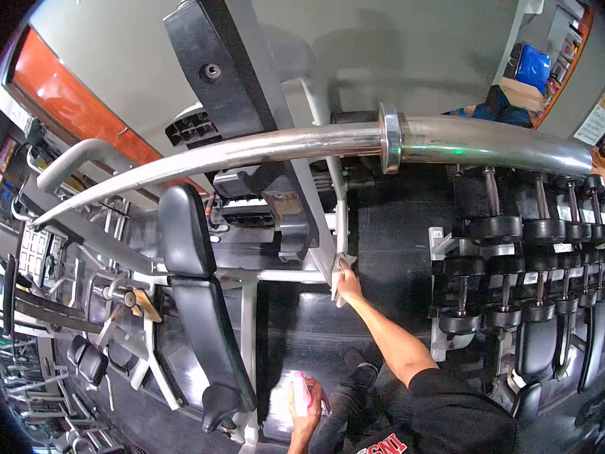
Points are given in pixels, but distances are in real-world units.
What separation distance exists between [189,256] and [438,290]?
3.151 ft

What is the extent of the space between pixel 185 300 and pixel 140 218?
5.321ft

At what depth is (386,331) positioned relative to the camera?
1.441ft

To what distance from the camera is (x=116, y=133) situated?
880 millimetres

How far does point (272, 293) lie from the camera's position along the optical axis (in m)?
1.38

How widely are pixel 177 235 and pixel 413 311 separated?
1.25 metres

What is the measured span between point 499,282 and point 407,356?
635 millimetres

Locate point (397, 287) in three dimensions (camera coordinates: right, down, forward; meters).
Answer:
(0.535, 0.340, 1.204)

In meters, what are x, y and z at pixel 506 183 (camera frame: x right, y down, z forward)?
(0.618, -0.139, 0.494)

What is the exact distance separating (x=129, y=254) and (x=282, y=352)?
1694 millimetres

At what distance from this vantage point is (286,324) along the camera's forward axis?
4.331ft

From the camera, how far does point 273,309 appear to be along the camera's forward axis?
1.34 meters

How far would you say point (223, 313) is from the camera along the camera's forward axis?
909 millimetres

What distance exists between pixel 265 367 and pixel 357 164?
1328mm

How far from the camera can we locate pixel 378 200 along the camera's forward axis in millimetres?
1417

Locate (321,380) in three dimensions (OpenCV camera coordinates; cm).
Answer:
(10.1, 93.5, 118.8)

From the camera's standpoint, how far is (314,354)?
47.69 inches

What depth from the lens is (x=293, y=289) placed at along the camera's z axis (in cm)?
137.4
